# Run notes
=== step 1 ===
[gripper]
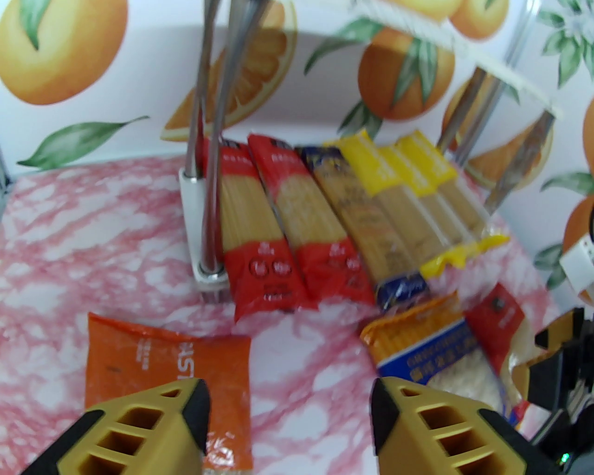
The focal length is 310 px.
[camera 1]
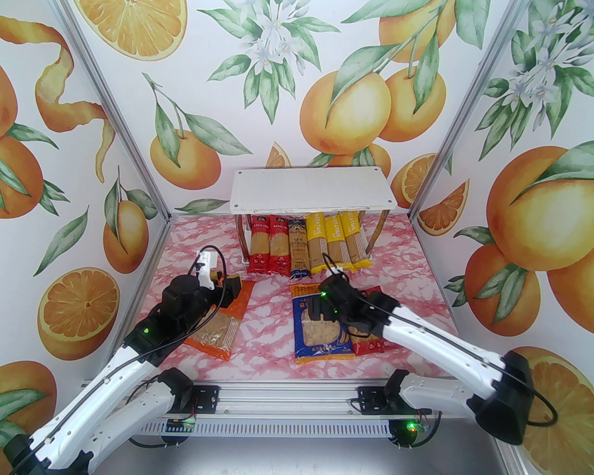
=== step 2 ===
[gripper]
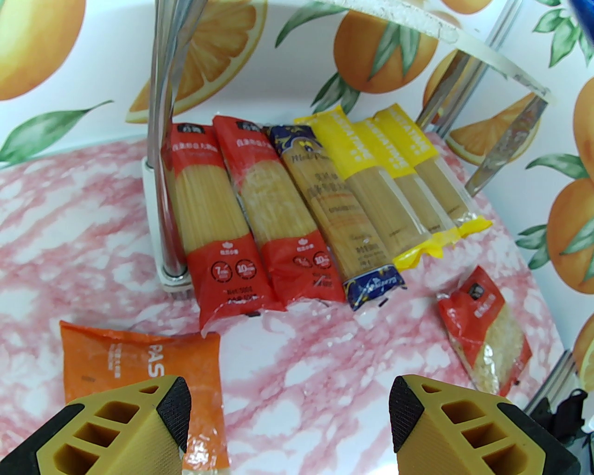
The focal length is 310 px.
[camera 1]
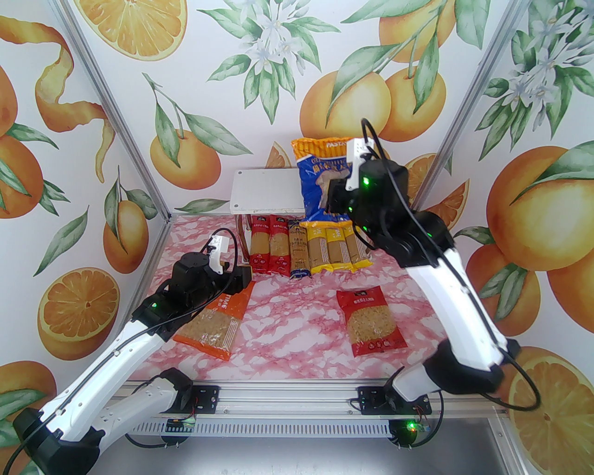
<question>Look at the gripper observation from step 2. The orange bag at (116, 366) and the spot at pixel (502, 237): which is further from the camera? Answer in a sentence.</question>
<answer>Comparing the spot at pixel (502, 237) and the orange bag at (116, 366), the more distant object is the spot at pixel (502, 237).</answer>
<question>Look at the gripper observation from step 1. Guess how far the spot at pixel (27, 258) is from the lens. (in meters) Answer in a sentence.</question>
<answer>The camera sees the spot at pixel (27, 258) at a depth of 0.336 metres.</answer>
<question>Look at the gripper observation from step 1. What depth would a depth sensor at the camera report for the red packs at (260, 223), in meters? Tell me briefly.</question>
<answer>The depth of the red packs at (260, 223) is 0.340 metres.</answer>
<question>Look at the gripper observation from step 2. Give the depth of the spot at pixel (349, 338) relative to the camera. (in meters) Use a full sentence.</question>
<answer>The distance between the camera and the spot at pixel (349, 338) comes out to 0.384 metres.</answer>
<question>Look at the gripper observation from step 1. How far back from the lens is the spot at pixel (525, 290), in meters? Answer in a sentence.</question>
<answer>From where the picture was taken, the spot at pixel (525, 290) is about 0.518 metres away.</answer>
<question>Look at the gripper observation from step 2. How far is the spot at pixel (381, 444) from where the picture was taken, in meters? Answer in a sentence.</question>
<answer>Relative to the camera, the spot at pixel (381, 444) sits at a depth of 0.309 metres.</answer>
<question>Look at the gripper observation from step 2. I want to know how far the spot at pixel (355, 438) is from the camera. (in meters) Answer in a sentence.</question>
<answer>The distance between the lens and the spot at pixel (355, 438) is 0.310 metres.</answer>
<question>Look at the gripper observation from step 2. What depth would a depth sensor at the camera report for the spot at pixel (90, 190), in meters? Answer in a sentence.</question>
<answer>Relative to the camera, the spot at pixel (90, 190) sits at a depth of 0.407 metres.</answer>
